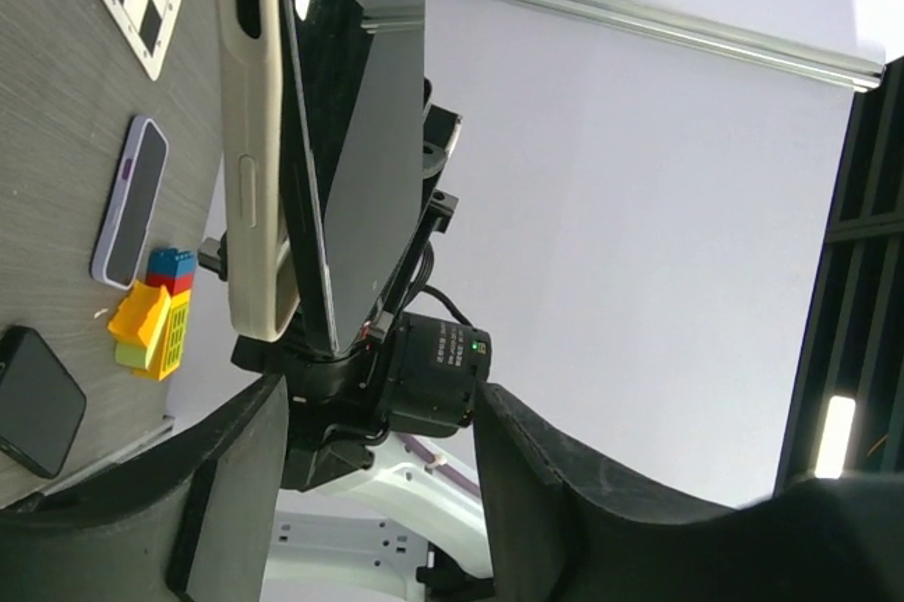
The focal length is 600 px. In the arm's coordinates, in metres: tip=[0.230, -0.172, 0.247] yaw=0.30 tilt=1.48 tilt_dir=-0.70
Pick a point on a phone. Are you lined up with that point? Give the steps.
Phone: pixel (28, 402)
Going straight down, the gripper lands: left of the image
Error right in the image: about -0.173 m, ignoring height (the point only appears right of the landing spot because of the viewpoint)
Error up in the image: about -0.257 m
Image right, in the arm's axes = (cos(yaw), sin(yaw)) = (cos(0.30), sin(0.30)) = (0.955, 0.296)
Image up, in the arm's axes = (-sin(yaw), cos(yaw)) = (-0.296, 0.955)
Move = error right * image right + error up * image up = -0.173 * (0.955, 0.296) + (-0.257) * (-0.296, 0.955) = (-0.089, -0.297) m
Goal = tip + move = (0.230, -0.172) + (-0.089, -0.297) = (0.141, -0.469) m
Distance to move = sqrt((-0.089)^2 + (-0.297)^2) = 0.310 m
Lined up (within 0.02 m)? 0.310 >= 0.02, so no
